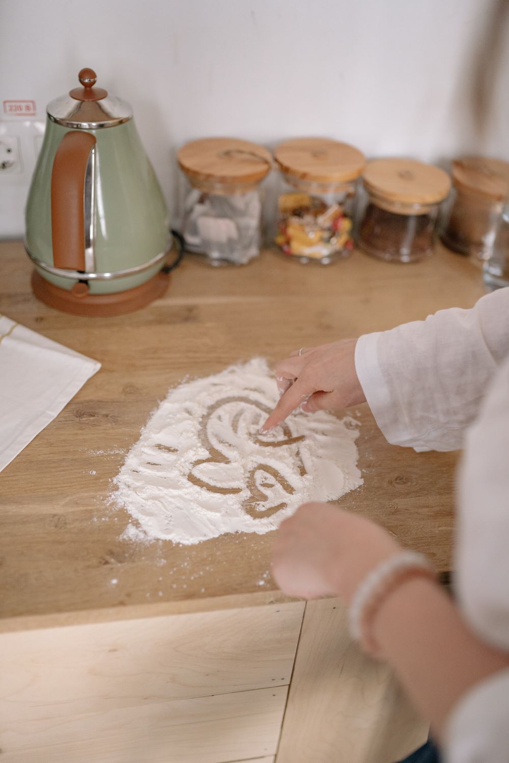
The maximum extent of the jar with dark coffee beans at (401, 208) is roughly 12.1 cm.
In reality, the jar filled with pasta at (316, 199) is 8.9 cm wide.
Of the two, the beaded bracelet at (380, 593) and the electric kettle at (96, 208), the farther is the electric kettle.
The estimated length of the electric kettle at (96, 208) is 24.2 cm.
